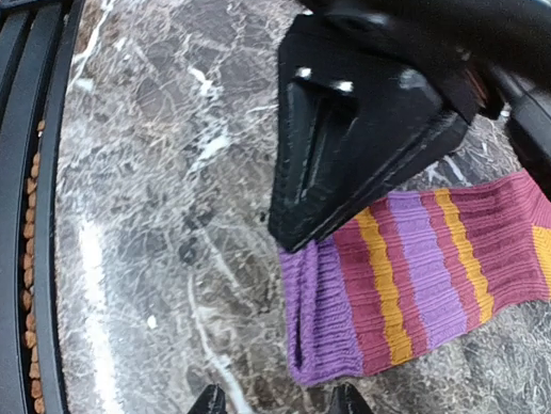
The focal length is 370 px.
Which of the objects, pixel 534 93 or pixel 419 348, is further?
pixel 419 348

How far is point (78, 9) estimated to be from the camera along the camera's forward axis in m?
0.225

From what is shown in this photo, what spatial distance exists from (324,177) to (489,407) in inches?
5.46

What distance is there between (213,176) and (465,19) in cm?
12.9

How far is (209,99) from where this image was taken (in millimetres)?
196

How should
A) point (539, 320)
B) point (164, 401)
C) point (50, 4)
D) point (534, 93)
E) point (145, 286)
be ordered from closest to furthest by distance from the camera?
point (534, 93), point (164, 401), point (145, 286), point (539, 320), point (50, 4)

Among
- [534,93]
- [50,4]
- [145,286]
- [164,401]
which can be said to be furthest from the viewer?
[50,4]

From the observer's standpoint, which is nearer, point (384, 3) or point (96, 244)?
point (384, 3)

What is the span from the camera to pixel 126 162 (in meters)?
0.169

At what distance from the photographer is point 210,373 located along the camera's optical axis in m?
0.131

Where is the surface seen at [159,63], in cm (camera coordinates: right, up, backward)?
(-7.1, 8.8, -20.5)

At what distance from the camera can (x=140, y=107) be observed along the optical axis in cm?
18.7

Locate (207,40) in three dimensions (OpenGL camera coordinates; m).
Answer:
(-0.045, 0.110, -0.221)

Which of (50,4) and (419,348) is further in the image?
(50,4)

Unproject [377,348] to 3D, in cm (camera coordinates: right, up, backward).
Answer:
(4.3, -5.9, -14.1)

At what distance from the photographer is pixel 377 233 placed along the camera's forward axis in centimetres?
16.4

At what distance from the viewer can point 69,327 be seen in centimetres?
12.9

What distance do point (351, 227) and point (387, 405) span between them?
0.081m

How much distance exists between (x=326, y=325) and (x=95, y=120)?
0.156 meters

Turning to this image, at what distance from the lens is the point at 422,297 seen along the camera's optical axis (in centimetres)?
15.5

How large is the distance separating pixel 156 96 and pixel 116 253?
0.306 ft

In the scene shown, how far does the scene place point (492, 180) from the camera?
20.5 centimetres

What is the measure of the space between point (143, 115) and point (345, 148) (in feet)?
0.399
